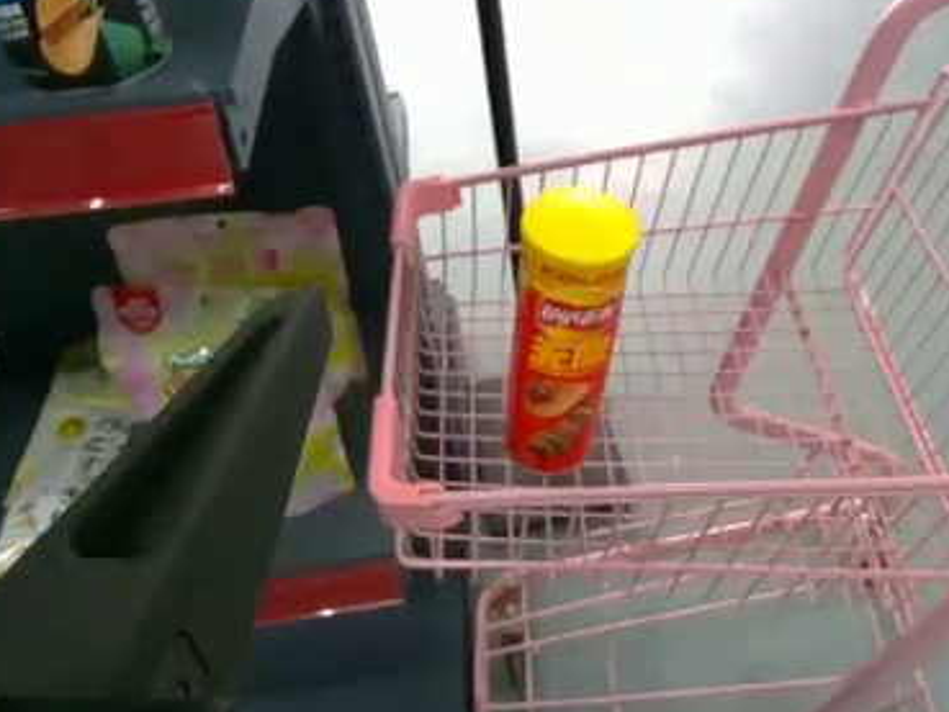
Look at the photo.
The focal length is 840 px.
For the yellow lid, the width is 7 cm.
